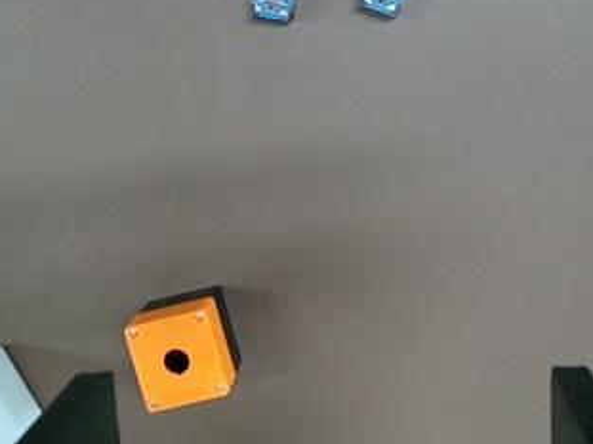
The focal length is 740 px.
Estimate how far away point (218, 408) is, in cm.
69.0
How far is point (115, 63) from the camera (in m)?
0.66
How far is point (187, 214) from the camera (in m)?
0.67
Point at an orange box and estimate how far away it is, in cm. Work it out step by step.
Location: (182, 338)
Edges: (135, 361), (233, 337)
Size in the image = sqrt((233 - 135)**2 + (361 - 337)**2) = 101 px
Physical size ~ 8.4 cm
Distance from the camera = focal length * physical size / size in the image = 740 * 8.4 / 101 = 61.5 cm
